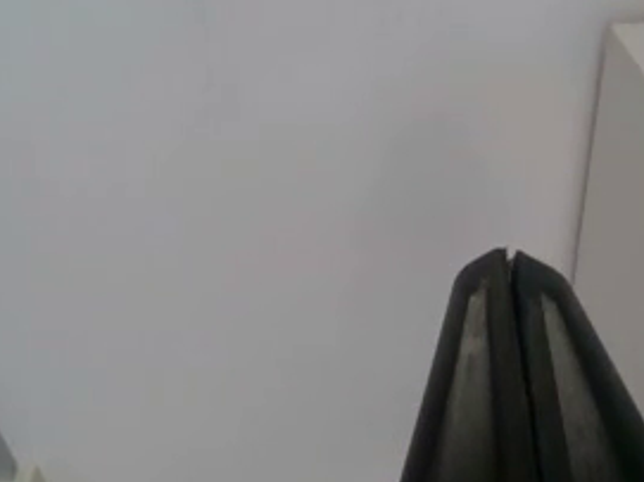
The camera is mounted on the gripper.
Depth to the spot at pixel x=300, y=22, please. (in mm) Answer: about 494 mm
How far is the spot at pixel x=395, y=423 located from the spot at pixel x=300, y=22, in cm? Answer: about 38.6 cm
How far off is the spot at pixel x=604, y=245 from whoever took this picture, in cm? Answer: about 51.3 cm
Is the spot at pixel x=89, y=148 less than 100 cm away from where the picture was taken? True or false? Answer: true
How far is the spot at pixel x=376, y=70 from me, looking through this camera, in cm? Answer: about 51.0 cm
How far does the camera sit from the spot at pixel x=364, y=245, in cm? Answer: about 59.5 cm
